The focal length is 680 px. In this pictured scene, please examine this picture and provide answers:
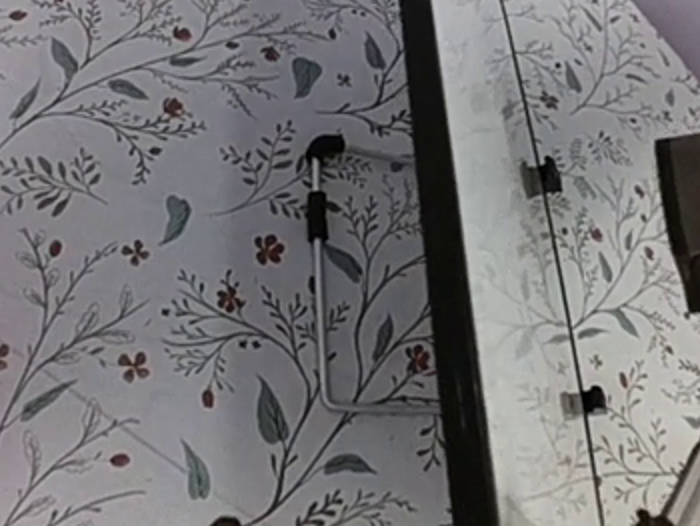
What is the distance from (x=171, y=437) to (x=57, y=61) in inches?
7.90

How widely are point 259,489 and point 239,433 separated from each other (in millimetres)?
27

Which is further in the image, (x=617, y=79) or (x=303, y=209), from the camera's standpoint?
(x=617, y=79)

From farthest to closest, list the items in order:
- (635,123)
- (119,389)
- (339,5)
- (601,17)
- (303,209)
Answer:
(601,17), (635,123), (339,5), (303,209), (119,389)

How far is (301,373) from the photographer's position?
32.5 centimetres

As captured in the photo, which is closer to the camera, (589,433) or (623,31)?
(589,433)

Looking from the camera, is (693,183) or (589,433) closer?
(693,183)

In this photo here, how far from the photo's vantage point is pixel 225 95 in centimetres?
37.0

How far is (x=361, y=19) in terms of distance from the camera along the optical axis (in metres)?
0.445

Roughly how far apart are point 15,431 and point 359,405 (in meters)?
0.161

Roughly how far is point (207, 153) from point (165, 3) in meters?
0.105

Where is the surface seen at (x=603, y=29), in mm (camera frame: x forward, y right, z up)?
(596, 241, 225)

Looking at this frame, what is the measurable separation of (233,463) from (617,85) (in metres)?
0.465

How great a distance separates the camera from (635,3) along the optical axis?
2.284 feet

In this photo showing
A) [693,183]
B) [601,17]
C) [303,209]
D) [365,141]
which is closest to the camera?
[693,183]

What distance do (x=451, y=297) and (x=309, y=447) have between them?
0.231 meters

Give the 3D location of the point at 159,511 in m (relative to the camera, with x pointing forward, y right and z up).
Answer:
(0.269, -0.082, -0.104)

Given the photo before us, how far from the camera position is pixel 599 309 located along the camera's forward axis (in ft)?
1.414

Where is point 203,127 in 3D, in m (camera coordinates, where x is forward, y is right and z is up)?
(0.356, -0.080, 0.071)

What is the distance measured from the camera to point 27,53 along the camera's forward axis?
323 mm

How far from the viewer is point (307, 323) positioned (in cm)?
33.7

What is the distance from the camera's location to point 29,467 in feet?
0.829

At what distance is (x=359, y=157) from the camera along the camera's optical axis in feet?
1.293
